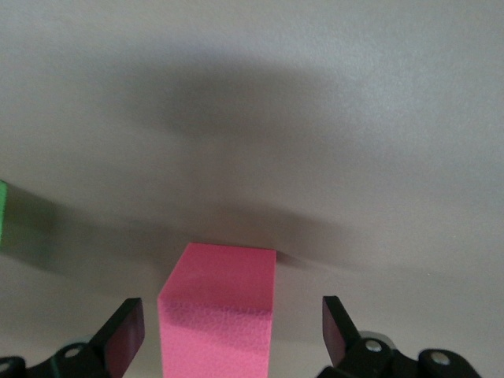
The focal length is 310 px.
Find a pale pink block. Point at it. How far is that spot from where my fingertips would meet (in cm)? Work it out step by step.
Where the fingertips would meet: at (233, 301), depth ~ 16.4 cm
Pale pink block: at (216, 297), depth ~ 16.0 cm
Forward = object depth - fingertip depth = 16.0 - 16.4 = -0.4 cm
Right of the fingertips ~ -0.9 cm
Down from the fingertips ~ -0.3 cm
Distance = sqrt(forward**2 + right**2 + down**2) = sqrt((-0.4)**2 + (-0.9)**2 + (-0.3)**2) = 1.0 cm
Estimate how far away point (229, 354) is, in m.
0.163
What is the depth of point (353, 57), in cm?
16.3
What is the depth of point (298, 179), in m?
0.188
